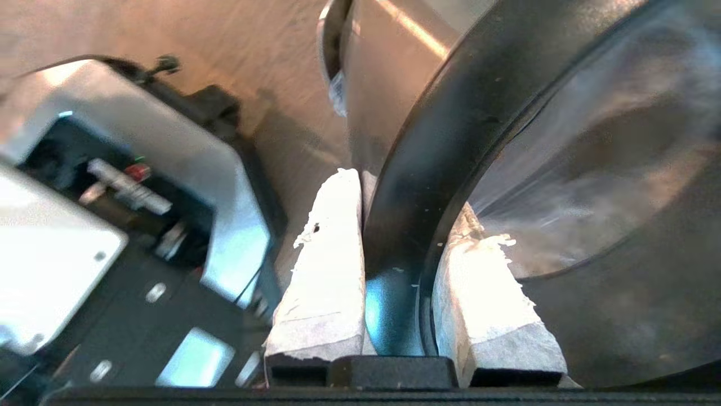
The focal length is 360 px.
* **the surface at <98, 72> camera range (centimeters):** 49.8
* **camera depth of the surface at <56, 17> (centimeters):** 71.2
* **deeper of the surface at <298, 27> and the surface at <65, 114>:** surface at <298, 27>
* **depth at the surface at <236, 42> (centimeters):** 70.3
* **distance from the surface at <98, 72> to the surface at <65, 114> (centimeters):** 8.7
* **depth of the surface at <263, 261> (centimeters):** 60.8
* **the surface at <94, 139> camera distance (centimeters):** 53.2
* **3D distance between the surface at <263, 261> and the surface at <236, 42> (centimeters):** 42.9
